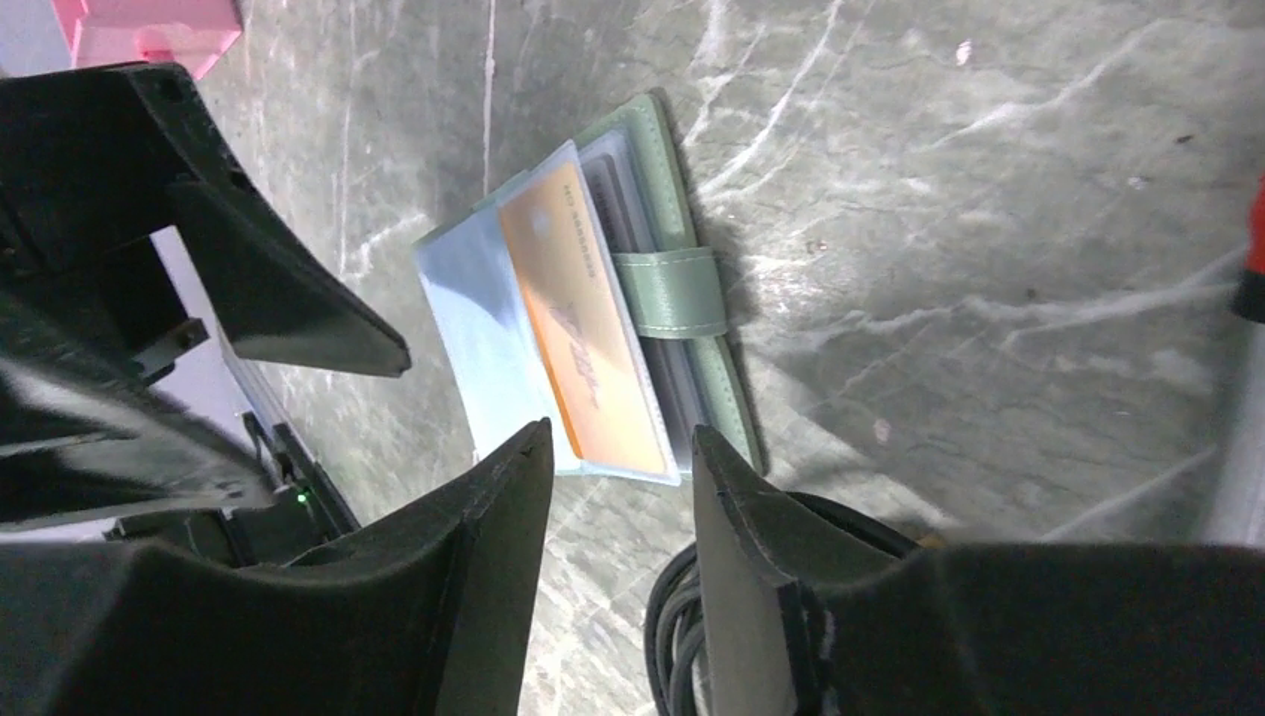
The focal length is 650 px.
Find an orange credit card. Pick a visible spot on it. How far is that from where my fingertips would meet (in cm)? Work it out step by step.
Where the fingertips would meet: pixel (619, 436), depth ≈ 14.9 cm
Orange credit card: pixel (612, 421), depth ≈ 18.8 cm
Forward = object depth - fingertip depth = 18.8 - 14.9 = 3.9 cm
Right of the fingertips ≈ -0.4 cm
Down from the fingertips ≈ 0.1 cm
Distance = sqrt(forward^2 + right^2 + down^2) = sqrt(3.9^2 + (-0.4)^2 + 0.1^2) = 3.9 cm
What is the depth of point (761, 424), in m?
0.167
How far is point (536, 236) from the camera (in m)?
0.190
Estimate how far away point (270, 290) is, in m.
0.215
